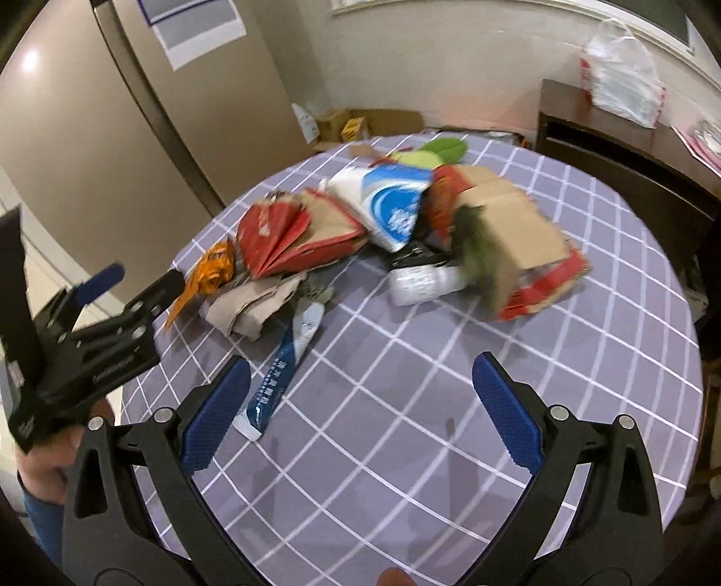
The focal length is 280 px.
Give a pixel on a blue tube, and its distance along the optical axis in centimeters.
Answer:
(281, 373), 16.8 centimeters

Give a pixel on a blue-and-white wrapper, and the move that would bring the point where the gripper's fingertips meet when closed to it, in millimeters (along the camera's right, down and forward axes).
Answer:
[392, 203], offset (20, -89, 62)

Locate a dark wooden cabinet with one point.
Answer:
(622, 148)

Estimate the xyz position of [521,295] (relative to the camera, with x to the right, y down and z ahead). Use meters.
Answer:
(0.104, 0.012, 0.162)

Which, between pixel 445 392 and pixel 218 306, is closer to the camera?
pixel 445 392

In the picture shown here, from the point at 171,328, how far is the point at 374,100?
1258mm

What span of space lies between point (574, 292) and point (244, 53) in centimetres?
102.7

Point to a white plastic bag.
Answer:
(627, 85)

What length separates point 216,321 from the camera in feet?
0.58

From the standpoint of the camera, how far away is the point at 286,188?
315 millimetres

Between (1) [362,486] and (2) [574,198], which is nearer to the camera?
(1) [362,486]

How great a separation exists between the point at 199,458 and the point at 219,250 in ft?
0.63

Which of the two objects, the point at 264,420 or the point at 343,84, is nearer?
the point at 264,420

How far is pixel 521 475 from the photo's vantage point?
0.11m

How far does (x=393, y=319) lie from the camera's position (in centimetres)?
18.5

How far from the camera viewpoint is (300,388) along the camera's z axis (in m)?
0.17

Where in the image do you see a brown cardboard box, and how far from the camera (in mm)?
(513, 229), 121 mm

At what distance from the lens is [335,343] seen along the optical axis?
18.5 cm

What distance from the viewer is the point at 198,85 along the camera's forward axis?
0.56m

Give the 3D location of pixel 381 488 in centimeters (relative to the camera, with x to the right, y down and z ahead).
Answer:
(1.1, 11.8, 12.3)

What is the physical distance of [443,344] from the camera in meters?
0.17

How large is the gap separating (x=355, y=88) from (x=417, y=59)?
1.198ft

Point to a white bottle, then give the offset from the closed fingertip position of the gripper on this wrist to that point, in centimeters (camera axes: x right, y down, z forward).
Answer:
[423,281], offset (3.7, -3.4, 4.3)
